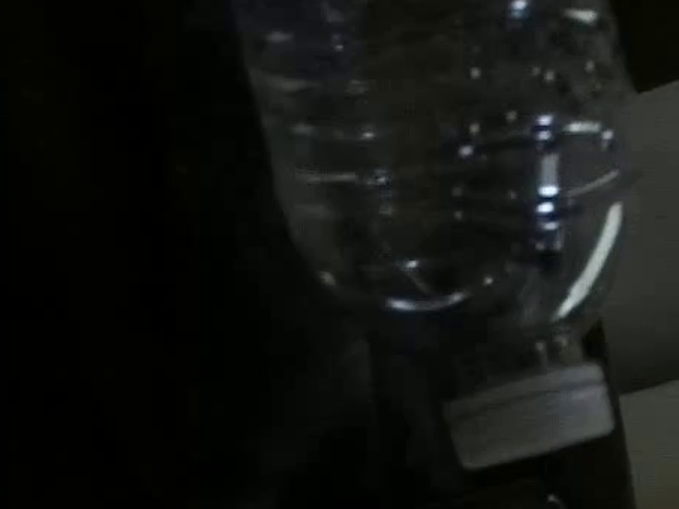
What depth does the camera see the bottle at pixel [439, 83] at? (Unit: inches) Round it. Depth: 7 in.
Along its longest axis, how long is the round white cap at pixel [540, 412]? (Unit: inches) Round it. 1 in or so.
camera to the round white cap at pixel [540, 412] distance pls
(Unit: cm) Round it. Roughly 18 cm.
